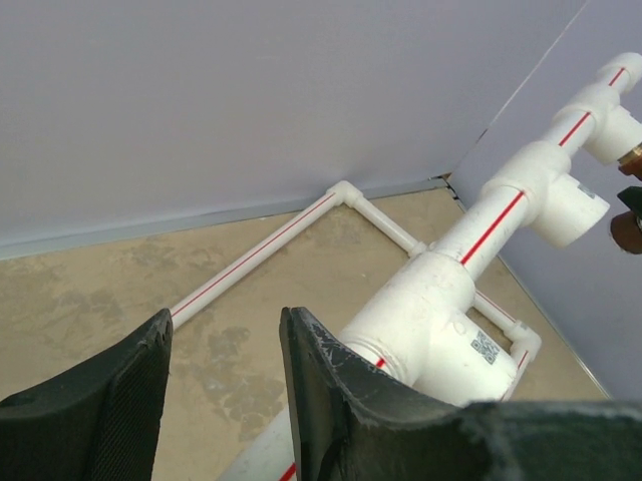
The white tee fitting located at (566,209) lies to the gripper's right.
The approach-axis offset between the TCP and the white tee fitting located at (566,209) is 97 millimetres.
